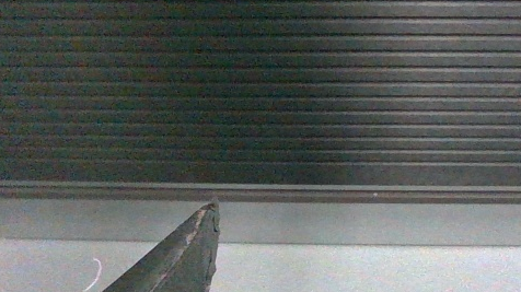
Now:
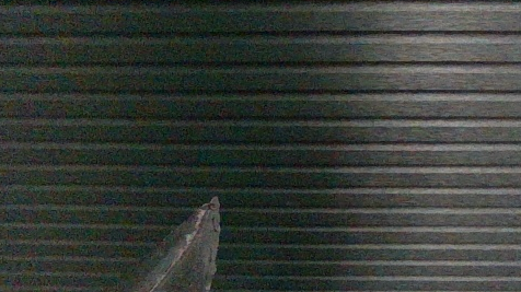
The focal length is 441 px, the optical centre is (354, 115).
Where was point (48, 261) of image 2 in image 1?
[141, 161]
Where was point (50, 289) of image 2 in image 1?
[141, 182]
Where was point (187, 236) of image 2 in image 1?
on the gripper
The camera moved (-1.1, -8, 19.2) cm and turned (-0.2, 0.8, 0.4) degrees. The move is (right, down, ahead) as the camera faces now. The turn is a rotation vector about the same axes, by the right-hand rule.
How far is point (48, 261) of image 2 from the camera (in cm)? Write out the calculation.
Match in image 1: (141, 161)
Lens distortion: small
Corrected for the turn = (141, 161) rotated by (0.2, -0.8, -0.4) degrees = (134, 161)
Parallax in y = 161 - 261 = -100 px
Pixels from centre = 161 - 115 = 46 px
Depth = (focal length · move down - pixels from centre · move ahead) / parallax = (441 · (-8) - 46 · 19.2) / (-100) = (-3528 - 883.2) / (-100) = -4411.2 / (-100) = 44.1 cm
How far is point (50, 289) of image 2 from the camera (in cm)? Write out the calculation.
Match in image 1: (141, 182)
Lens distortion: small
Corrected for the turn = (141, 182) rotated by (0.2, -0.8, -0.4) degrees = (134, 182)
Parallax in y = 182 - 289 = -107 px
Pixels from centre = 182 - 115 = 67 px
Depth = (focal length · move down - pixels from centre · move ahead) / parallax = (441 · (-8) - 67 · 19.2) / (-107) = (-3528 - 1286.4) / (-107) = -4814.4 / (-107) = 45.0 cm
